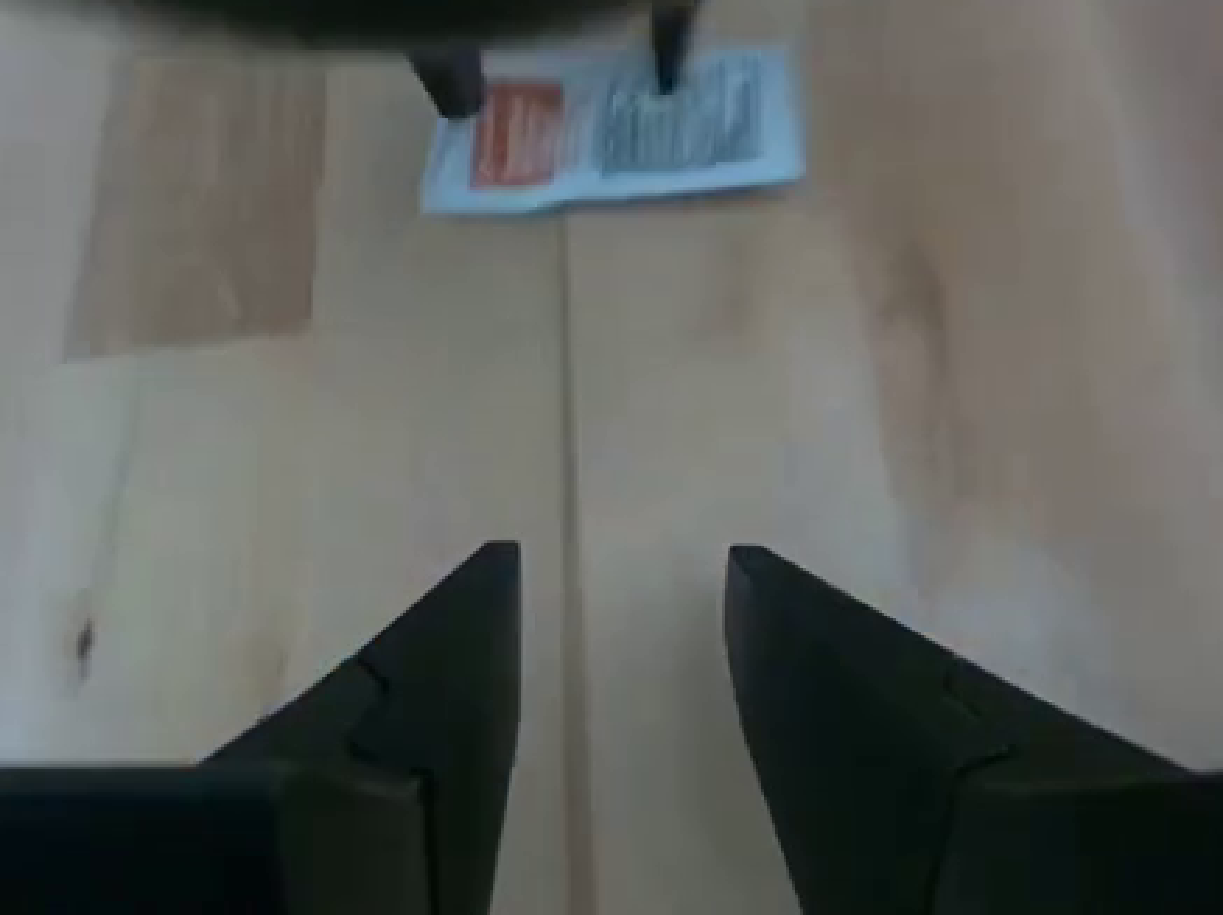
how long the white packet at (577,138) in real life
6.3 cm
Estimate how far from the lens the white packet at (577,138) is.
15.8 cm
